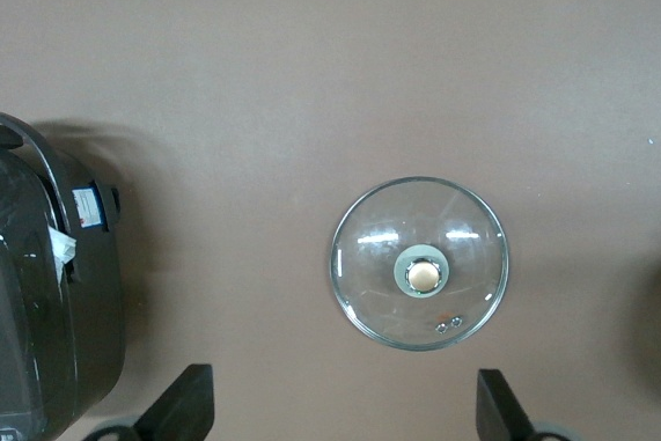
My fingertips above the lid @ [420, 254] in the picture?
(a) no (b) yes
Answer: (a) no
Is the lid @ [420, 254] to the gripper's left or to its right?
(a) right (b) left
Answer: (a) right
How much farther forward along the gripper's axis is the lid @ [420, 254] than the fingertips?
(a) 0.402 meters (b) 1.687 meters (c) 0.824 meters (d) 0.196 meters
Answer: (a) 0.402 meters
